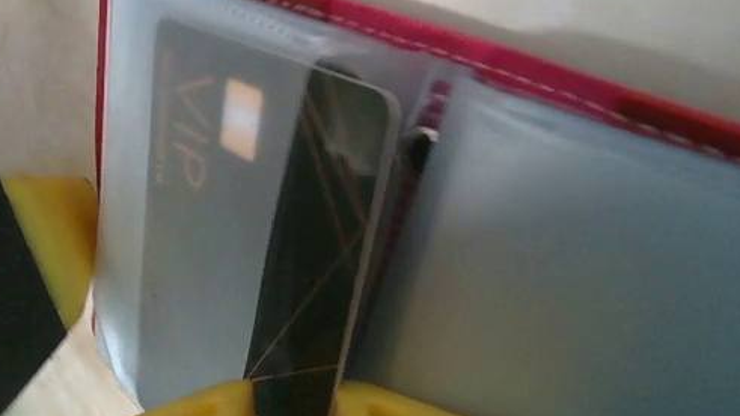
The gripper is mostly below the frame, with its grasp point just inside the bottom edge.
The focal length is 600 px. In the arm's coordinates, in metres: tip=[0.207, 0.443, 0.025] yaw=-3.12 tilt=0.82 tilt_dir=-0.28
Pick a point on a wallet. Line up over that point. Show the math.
Wallet: at (425, 210)
Spot straight below the gripper: (293, 409)
Error right in the picture: about 0.019 m
Error up in the picture: about 0.035 m
Picture right, in the arm's axes = (cos(yaw), sin(yaw)) = (cos(-3.12), sin(-3.12)) = (-1.000, -0.022)
Picture up, in the arm's axes = (-sin(yaw), cos(yaw)) = (0.022, -1.000)
Move = error right * picture right + error up * picture up = 0.019 * (-1.000, -0.022) + 0.035 * (0.022, -1.000) = (-0.018, -0.035) m
Goal = tip + move = (0.207, 0.443) + (-0.018, -0.035) = (0.189, 0.408) m
Length of the move = sqrt((-0.018)^2 + (-0.035)^2) = 0.039 m
Already lined up (within 0.02 m)? 0.039 >= 0.02, so no
